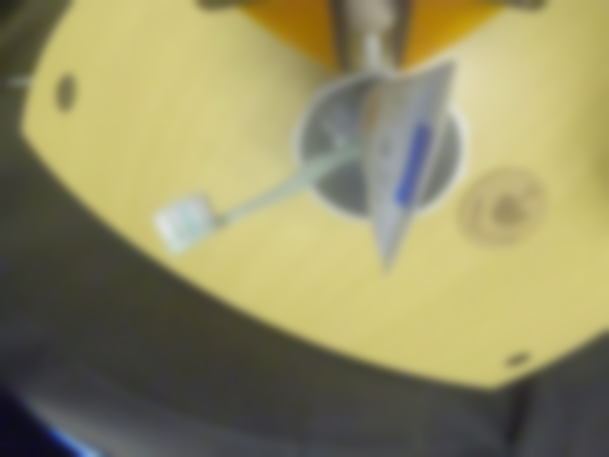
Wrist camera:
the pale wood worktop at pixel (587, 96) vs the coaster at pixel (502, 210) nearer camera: the pale wood worktop
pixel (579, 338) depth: 15.2 in
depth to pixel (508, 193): 8.4 in
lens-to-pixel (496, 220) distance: 9.3 in
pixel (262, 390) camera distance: 15.6 in
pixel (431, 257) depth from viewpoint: 11.1 in
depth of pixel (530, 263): 10.5 in
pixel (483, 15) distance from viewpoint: 2.3 in
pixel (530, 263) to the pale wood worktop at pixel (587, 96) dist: 8.6 in
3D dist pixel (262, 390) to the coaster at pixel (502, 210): 17.0 in
